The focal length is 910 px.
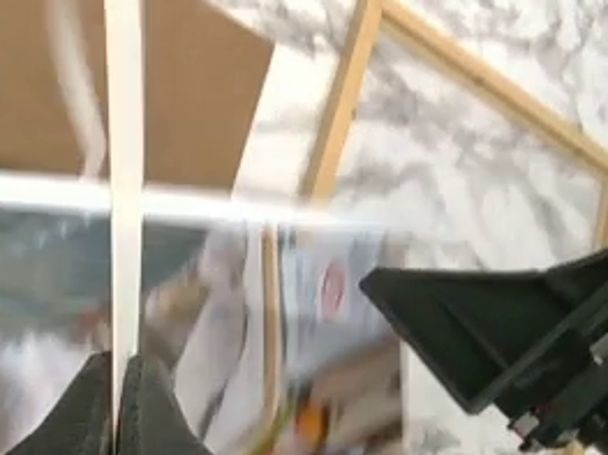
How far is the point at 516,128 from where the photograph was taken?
844 millimetres

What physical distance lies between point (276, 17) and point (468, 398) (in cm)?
40.2

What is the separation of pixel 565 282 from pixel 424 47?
444 millimetres

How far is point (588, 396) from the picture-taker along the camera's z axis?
378mm

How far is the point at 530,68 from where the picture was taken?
0.870m

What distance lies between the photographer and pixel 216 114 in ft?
2.132

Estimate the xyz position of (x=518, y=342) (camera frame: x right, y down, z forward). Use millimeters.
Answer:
(85, 47, 382)

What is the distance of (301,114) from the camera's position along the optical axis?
0.698 m

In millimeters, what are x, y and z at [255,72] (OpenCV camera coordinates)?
(-38, -114, 676)

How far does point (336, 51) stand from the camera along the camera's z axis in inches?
28.70

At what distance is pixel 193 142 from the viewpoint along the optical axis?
63.4 centimetres

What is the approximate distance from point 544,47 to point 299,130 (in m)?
0.309

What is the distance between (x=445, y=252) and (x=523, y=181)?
123mm

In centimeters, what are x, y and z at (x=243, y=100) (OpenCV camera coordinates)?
(-4.6, -9.2, 66.6)

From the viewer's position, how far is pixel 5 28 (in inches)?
22.09

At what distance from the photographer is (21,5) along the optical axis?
1.872ft
